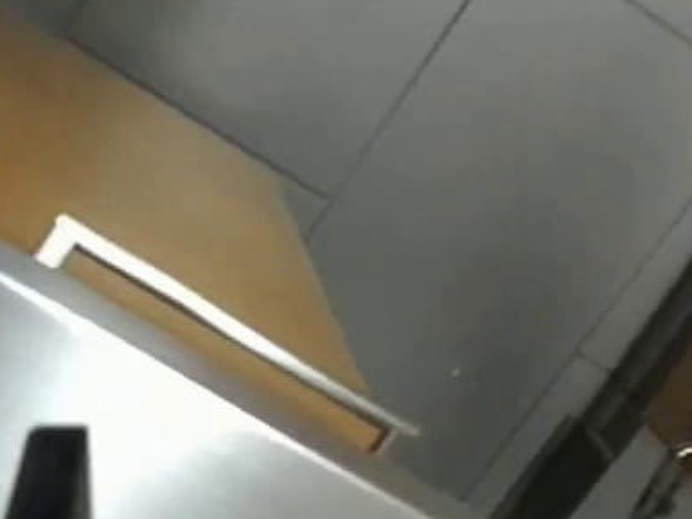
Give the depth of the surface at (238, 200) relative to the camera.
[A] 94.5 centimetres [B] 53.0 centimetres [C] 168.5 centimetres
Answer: [A] 94.5 centimetres
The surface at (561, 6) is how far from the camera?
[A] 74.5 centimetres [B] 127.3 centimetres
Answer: [B] 127.3 centimetres
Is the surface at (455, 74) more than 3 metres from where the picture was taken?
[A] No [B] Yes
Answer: [A] No
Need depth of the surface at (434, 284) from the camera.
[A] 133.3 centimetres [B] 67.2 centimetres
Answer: [A] 133.3 centimetres
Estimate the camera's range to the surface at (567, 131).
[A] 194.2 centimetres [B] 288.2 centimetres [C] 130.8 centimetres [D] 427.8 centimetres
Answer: [C] 130.8 centimetres
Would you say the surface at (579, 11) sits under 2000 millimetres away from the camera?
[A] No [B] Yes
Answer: [B] Yes
